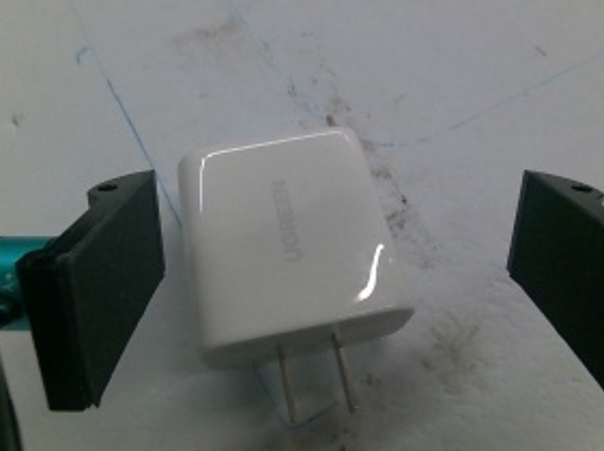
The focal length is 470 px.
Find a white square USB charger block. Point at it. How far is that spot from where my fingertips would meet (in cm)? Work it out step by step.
Where the fingertips would meet: at (334, 224), depth: about 11.4 cm
White square USB charger block: at (302, 288), depth: about 10.1 cm
Ahead = object depth - fingertip depth = 10.1 - 11.4 = -1.3 cm
Right of the fingertips: about -0.8 cm
Down from the fingertips: about 1.3 cm
Distance = sqrt(ahead^2 + right^2 + down^2) = sqrt((-1.3)^2 + (-0.8)^2 + 1.3^2) = 2.0 cm
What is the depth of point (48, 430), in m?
0.106
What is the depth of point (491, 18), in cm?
18.1
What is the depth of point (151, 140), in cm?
14.9
